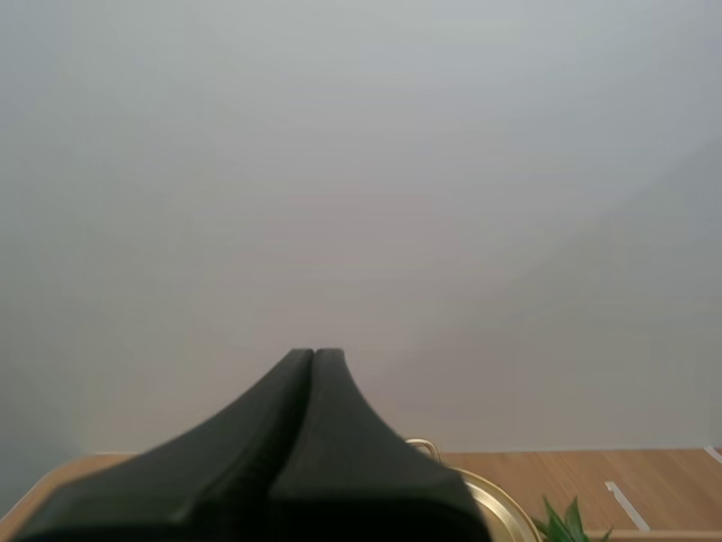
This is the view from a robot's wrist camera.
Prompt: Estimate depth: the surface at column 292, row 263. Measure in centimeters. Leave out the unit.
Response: 49.8

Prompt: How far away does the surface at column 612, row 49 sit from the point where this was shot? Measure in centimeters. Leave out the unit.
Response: 44.9

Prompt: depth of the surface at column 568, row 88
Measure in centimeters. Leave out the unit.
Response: 45.8

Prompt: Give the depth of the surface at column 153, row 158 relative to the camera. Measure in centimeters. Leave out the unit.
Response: 46.1

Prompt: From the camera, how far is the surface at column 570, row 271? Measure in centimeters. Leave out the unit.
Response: 50.9

